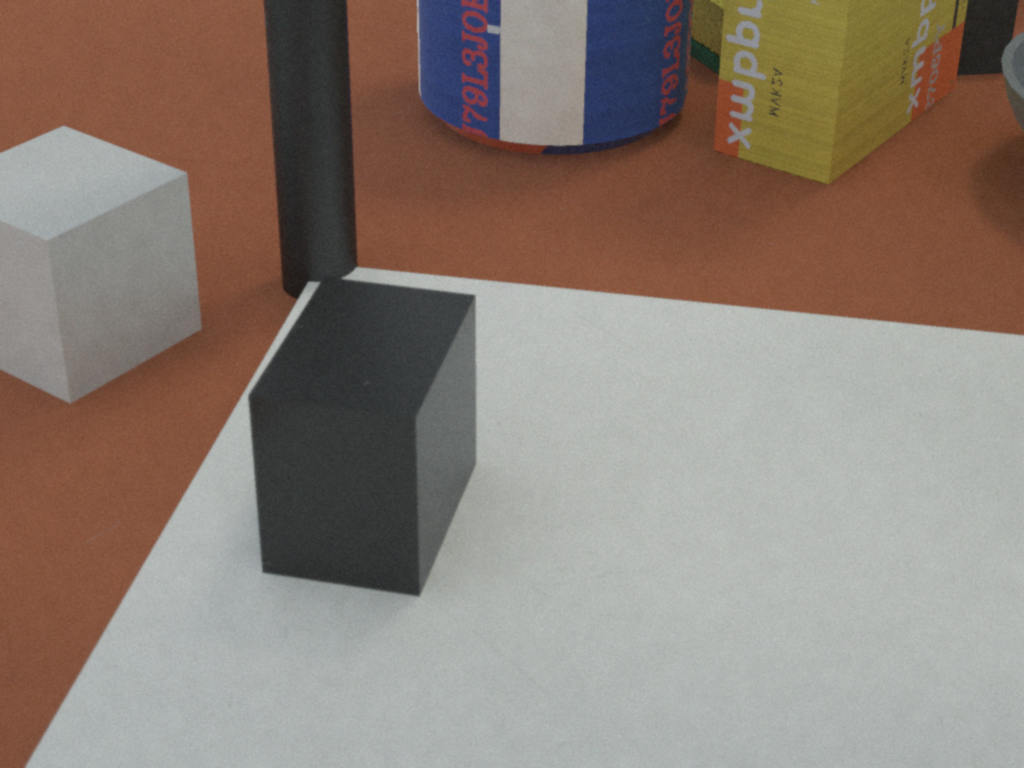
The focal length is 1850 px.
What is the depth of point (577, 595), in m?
0.38
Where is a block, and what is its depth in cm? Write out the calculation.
Pixel: (91, 262)
Endpoints: (100, 385), (101, 140)
Size in pixels = sqrt((101 - 100)^2 + (385 - 140)^2) = 245 px
True size: about 6.4 cm
Depth = focal length * true size / size in pixels = 1850 * 6.4 / 245 = 48.3 cm
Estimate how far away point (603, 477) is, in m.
0.42
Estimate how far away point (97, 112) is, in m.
0.60
